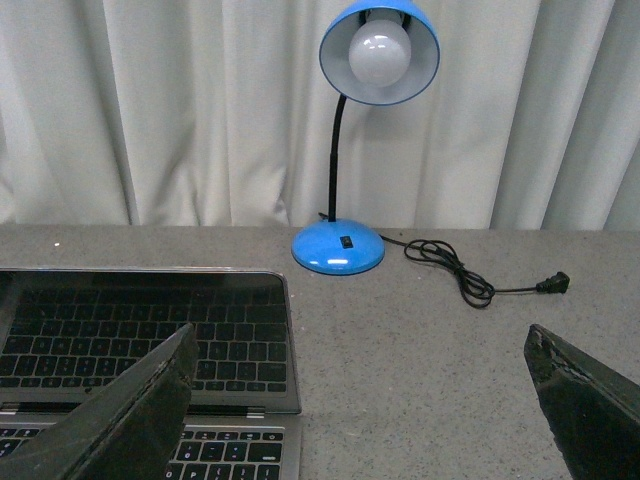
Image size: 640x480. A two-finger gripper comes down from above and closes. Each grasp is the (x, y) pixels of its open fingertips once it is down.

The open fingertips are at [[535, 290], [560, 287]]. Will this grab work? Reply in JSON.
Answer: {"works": false, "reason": "finger_hits_object"}

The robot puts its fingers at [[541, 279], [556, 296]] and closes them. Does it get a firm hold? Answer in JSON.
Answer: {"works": true}

